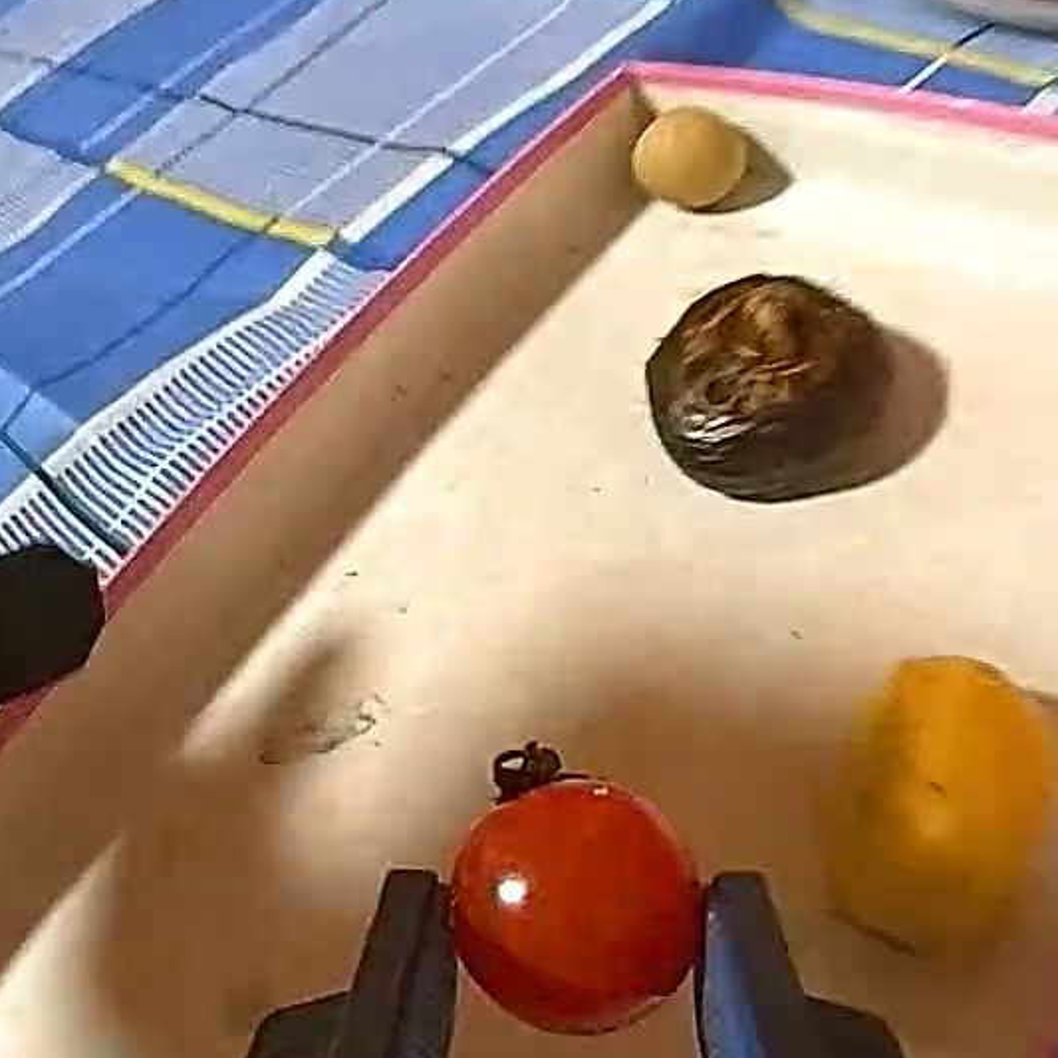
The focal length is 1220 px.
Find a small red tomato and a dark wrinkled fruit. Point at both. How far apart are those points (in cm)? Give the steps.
Small red tomato: pixel (574, 904), depth ≈ 11.0 cm
Dark wrinkled fruit: pixel (769, 388), depth ≈ 22.3 cm
Gap across the image ≈ 7.5 cm
Depth gap = 22.3 - 11.0 = 11.3 cm
Total distance = √(gap across the image² + depth gap²) = √(7.5² + 11.3²) = 13.6 cm
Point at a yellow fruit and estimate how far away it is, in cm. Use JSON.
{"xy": [941, 798], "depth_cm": 16.1}
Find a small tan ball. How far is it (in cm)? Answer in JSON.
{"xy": [689, 153], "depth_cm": 29.2}
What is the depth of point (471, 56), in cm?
40.9
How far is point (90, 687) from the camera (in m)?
0.233
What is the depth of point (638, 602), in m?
0.231
